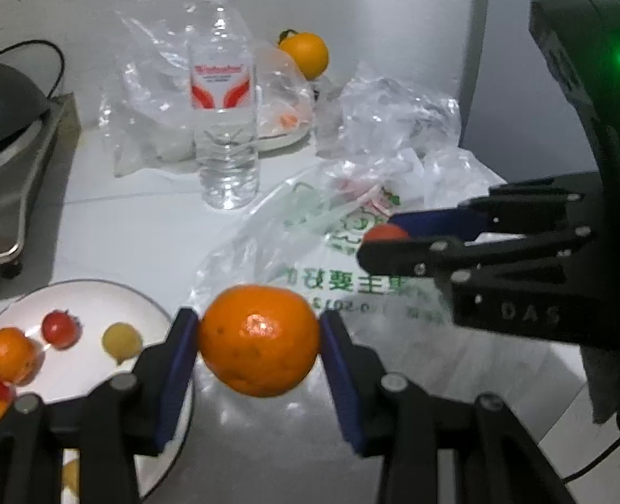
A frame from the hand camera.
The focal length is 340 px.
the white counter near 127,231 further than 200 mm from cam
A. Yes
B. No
A. Yes

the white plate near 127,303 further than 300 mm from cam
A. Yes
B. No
B. No

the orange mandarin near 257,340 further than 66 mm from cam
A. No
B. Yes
B. Yes

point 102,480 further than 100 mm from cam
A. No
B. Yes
A. No

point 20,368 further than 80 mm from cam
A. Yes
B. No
A. Yes

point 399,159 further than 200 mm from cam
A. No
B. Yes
B. Yes

